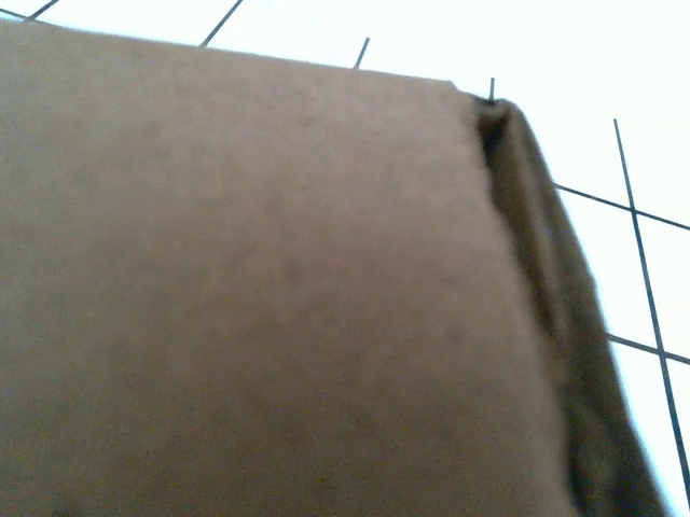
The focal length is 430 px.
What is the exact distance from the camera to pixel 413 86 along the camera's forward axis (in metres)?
0.298

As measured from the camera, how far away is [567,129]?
30.5 centimetres

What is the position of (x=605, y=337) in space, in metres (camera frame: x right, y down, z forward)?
(0.129, 0.037, 0.209)

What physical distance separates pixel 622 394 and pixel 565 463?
0.048 m

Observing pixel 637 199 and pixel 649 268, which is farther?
pixel 637 199

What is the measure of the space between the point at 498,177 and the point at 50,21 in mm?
299

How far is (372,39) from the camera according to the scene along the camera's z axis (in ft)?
1.053

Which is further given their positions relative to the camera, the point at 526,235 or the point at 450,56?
the point at 450,56

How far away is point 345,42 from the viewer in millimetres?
312

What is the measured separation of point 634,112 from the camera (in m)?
0.337

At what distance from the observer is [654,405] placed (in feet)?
0.654

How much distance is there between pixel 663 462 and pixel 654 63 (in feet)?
0.960

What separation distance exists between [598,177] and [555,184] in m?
0.040

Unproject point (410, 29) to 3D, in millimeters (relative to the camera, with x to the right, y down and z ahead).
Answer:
(52, -185, 335)

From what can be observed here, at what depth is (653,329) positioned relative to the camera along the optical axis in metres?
0.224

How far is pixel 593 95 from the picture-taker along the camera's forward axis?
33.8 centimetres

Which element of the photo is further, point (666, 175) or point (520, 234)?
point (666, 175)
